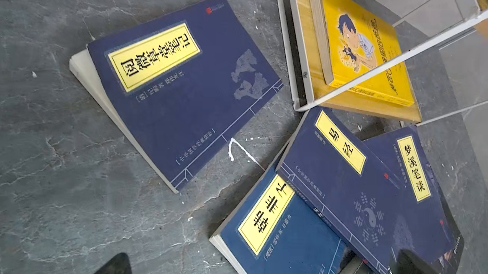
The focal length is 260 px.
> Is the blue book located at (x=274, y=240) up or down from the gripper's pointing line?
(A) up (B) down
(B)
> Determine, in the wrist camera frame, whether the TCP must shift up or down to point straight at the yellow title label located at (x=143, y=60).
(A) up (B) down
(A)
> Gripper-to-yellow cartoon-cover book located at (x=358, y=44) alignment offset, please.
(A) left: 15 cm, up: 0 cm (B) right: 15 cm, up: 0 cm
(B)
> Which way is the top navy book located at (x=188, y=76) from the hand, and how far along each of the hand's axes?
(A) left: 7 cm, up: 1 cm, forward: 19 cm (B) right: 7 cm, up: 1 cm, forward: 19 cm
(A)
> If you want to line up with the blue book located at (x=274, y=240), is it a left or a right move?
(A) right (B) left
(A)
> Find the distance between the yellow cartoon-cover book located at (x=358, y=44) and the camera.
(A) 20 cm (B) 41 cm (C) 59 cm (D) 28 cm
(B)
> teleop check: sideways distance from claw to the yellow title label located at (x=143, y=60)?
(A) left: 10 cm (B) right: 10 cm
(A)
